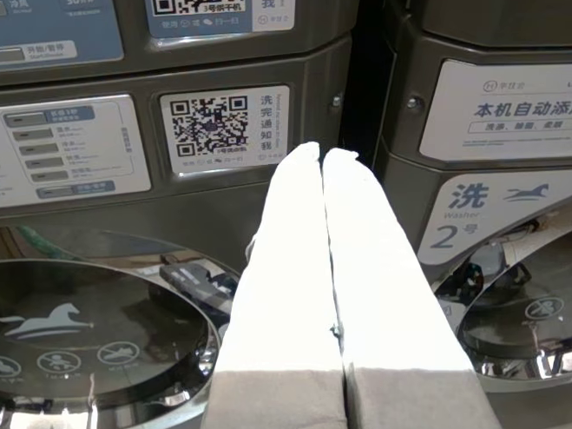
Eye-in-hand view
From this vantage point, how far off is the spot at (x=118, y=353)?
around 74 centimetres
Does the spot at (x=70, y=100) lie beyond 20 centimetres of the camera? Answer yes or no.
yes
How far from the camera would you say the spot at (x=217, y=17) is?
around 39 centimetres
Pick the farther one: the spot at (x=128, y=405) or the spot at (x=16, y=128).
the spot at (x=128, y=405)
